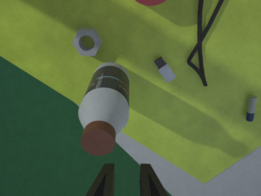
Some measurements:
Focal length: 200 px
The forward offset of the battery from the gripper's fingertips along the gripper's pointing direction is 0.20 m.
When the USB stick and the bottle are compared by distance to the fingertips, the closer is the bottle.
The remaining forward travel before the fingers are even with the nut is 0.20 m.
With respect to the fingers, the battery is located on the right.
